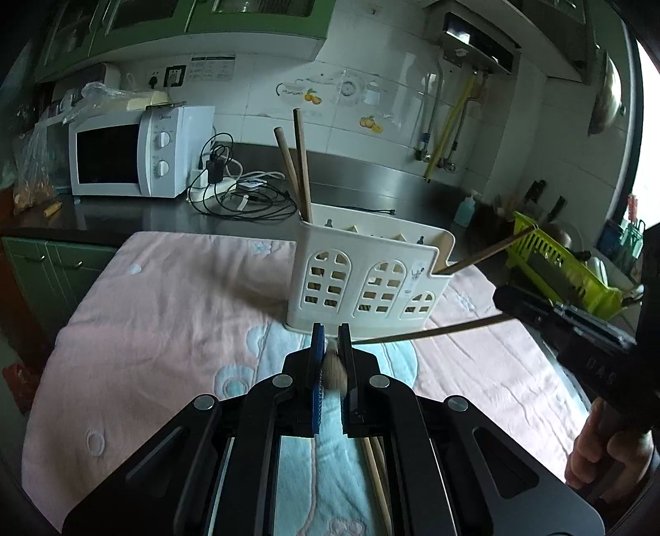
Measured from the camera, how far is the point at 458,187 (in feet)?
3.47

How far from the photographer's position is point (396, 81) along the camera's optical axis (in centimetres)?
77.1

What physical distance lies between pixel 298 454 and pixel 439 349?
24.1 cm

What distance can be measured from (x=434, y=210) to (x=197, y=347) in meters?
1.06

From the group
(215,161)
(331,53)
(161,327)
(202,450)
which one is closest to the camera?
(202,450)

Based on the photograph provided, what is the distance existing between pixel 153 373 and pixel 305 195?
0.24 metres

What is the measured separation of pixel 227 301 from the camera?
12.49 inches

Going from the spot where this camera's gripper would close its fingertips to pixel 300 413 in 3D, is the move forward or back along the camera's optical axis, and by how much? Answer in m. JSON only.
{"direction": "back", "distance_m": 0.065}

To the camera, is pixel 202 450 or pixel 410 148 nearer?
pixel 202 450

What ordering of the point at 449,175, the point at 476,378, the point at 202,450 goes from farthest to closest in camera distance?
the point at 449,175
the point at 476,378
the point at 202,450

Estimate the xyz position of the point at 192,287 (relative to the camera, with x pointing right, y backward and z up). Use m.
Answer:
(-0.198, -0.318, -0.030)

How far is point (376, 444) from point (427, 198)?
106.0 cm

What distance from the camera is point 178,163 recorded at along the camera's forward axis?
526 mm

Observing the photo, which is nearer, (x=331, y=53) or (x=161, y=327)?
(x=161, y=327)

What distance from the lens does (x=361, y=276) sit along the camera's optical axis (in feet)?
0.87

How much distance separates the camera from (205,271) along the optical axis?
35.4 cm

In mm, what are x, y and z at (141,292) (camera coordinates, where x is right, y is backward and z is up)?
(-267, -281, -36)

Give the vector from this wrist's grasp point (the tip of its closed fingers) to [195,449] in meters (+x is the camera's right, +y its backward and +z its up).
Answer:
(-0.031, 0.090, -0.008)

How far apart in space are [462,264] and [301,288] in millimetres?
192

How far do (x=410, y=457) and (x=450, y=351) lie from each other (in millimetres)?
334

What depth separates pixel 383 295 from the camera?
11.17 inches

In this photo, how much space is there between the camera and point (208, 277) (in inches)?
13.66

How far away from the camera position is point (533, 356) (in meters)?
0.34

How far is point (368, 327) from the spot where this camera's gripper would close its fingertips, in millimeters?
190

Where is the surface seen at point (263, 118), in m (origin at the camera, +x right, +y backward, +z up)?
(-0.254, -0.794, 0.542)

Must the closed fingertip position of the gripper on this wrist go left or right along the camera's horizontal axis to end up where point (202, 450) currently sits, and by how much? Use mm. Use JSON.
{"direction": "left", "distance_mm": 30}

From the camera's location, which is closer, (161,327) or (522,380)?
(161,327)
